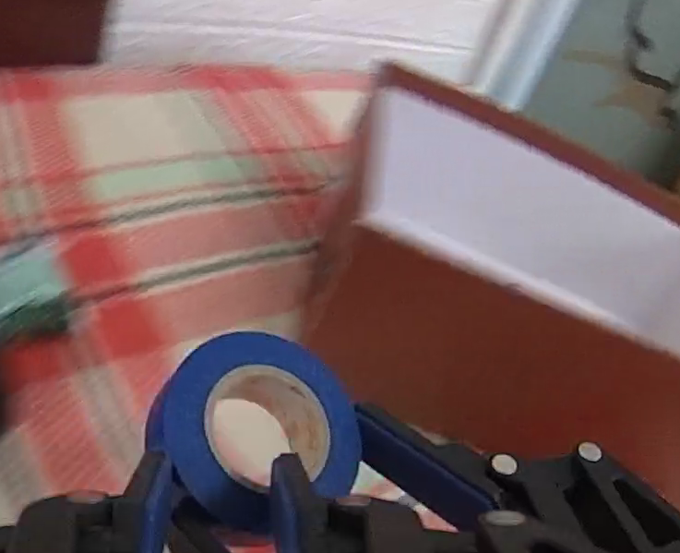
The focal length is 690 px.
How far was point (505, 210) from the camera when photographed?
0.45 meters

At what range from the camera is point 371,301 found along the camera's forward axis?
0.28m

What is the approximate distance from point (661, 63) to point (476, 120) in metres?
0.84

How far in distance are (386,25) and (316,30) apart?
8.8cm

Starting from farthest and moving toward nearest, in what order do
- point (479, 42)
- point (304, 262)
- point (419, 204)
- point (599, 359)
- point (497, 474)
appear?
point (479, 42), point (419, 204), point (304, 262), point (599, 359), point (497, 474)

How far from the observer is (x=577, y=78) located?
36.56 inches

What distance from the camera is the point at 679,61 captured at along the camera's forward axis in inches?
42.99

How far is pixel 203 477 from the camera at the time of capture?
5.61 inches

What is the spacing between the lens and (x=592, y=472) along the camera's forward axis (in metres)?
0.16

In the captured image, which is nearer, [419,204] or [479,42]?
[419,204]

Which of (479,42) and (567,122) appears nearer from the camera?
(479,42)

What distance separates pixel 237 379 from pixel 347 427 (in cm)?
3.0

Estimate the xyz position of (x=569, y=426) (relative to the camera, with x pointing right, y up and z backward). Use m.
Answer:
(0.113, -0.070, -0.316)

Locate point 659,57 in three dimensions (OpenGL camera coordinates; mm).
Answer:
(549, 365, -1036)

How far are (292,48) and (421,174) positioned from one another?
0.26 m

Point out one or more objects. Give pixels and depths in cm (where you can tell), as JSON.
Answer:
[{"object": "blue tape roll", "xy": [253, 429]}, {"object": "brown open box", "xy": [558, 305], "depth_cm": 26.9}, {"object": "plaid tablecloth", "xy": [71, 174], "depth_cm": 37.1}]

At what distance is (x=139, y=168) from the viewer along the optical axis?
0.40m

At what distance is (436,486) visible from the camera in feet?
0.55
